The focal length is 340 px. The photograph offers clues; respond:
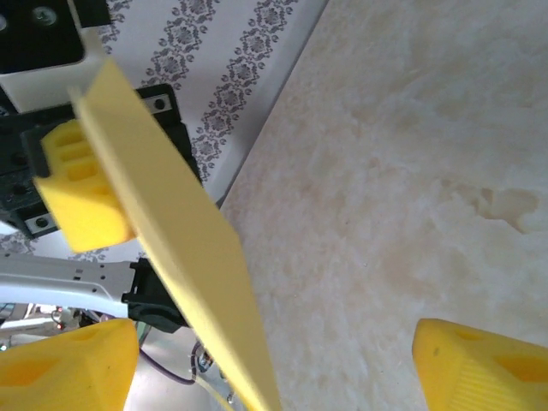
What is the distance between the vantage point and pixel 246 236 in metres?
0.565

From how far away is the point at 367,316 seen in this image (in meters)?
0.295

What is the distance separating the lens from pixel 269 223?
0.511m

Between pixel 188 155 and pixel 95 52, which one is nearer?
pixel 95 52

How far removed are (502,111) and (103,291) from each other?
1.498 feet

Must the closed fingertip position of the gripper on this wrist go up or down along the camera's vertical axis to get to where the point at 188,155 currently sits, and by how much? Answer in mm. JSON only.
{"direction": "up", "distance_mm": 68}

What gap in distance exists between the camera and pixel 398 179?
0.320 meters

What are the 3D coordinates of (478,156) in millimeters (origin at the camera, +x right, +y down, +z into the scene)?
(158, -41, 259)

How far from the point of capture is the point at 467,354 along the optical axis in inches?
2.73

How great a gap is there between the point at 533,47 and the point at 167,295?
449 millimetres

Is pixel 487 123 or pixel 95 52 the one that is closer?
pixel 95 52

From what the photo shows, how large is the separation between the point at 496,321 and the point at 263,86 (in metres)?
0.632

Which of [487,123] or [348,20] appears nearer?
[487,123]

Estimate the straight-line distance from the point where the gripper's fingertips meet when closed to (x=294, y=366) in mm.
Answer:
288

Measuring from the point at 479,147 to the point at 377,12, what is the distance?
11.88 inches

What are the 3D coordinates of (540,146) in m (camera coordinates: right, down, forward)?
(0.178, -0.042, 0.223)

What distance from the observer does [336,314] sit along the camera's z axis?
0.327 metres

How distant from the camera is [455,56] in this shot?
314 mm

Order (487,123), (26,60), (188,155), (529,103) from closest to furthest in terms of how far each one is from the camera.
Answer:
(26,60) < (188,155) < (529,103) < (487,123)

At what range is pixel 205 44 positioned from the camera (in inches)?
25.77

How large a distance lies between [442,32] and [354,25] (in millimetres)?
200

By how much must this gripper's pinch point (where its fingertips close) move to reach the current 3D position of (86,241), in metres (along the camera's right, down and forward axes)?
(-0.074, -0.023, 0.038)

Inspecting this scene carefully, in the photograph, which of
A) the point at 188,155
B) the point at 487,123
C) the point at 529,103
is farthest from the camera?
the point at 487,123

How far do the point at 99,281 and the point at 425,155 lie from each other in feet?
1.322

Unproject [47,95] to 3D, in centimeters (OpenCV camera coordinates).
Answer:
(-11.0, -5.5, 16.2)

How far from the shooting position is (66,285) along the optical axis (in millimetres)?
408

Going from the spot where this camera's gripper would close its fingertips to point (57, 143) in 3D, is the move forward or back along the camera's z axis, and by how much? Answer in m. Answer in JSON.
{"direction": "forward", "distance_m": 0.047}
